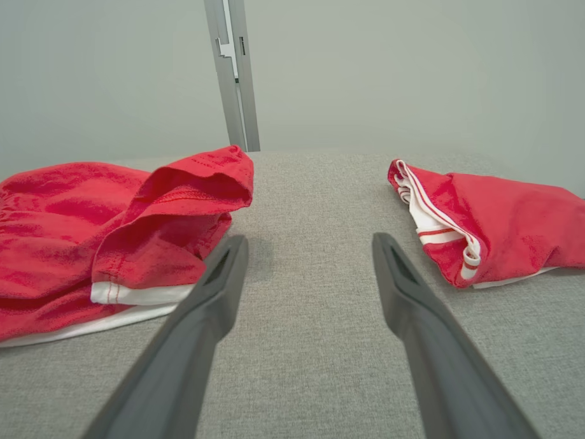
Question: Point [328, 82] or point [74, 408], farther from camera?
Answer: Point [328, 82].

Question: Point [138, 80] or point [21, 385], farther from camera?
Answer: Point [138, 80].

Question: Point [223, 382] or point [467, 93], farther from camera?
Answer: Point [467, 93].

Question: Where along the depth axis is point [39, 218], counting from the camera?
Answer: It's 28.4 centimetres away.

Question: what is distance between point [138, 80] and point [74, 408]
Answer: Straight line: 70.2 centimetres.

